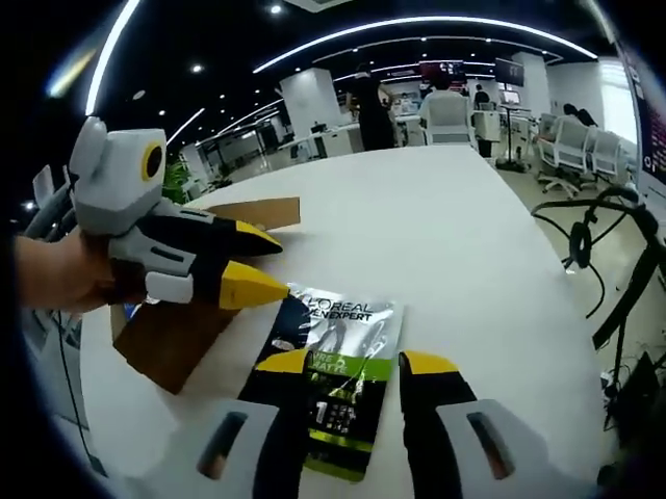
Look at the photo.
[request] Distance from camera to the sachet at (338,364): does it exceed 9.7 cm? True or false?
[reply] True
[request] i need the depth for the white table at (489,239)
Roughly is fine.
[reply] 23 cm
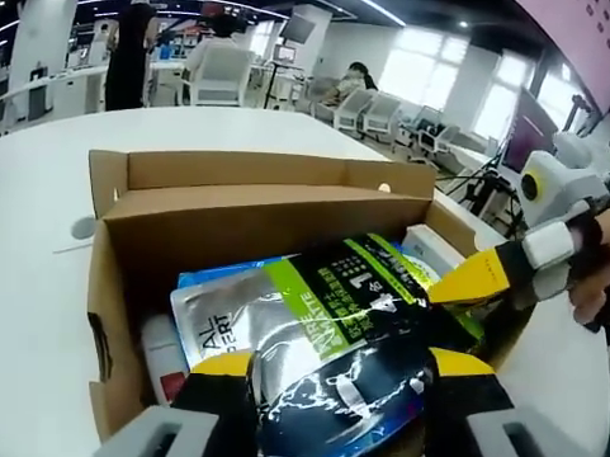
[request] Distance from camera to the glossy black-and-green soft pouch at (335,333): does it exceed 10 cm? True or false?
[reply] True
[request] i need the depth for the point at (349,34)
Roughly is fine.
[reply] 491 cm
